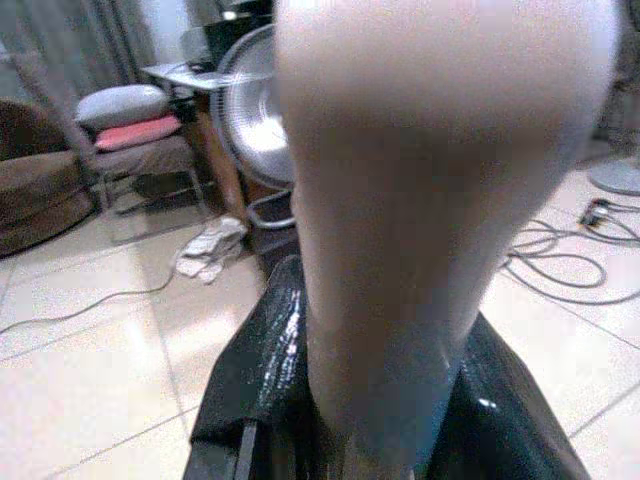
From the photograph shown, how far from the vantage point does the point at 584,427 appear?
84.9 cm

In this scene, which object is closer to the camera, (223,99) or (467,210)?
(467,210)

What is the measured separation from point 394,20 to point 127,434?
1108 mm

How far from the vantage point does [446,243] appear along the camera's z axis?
0.172 ft

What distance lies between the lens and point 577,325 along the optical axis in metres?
1.07

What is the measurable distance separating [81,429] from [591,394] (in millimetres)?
1177

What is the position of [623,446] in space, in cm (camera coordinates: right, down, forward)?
(59.6, 41.0, 81.1)

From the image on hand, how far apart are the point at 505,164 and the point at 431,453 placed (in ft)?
0.14

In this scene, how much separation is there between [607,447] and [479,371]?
1.01m

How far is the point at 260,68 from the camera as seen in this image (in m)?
1.02

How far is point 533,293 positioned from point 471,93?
4.281ft

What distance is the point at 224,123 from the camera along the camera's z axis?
100.6 cm

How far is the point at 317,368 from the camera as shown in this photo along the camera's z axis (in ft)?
0.19

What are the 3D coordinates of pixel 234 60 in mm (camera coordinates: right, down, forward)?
(-220, -443, 1001)

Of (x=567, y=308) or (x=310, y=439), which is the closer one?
(x=310, y=439)

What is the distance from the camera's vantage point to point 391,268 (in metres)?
0.05

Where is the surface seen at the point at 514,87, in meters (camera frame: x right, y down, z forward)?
(0.023, -0.018, 0.048)

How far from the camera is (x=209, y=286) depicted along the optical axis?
1.39 metres

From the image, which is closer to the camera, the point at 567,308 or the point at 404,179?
the point at 404,179

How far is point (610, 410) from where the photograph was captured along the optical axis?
0.87m

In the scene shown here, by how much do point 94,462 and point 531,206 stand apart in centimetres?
110.4
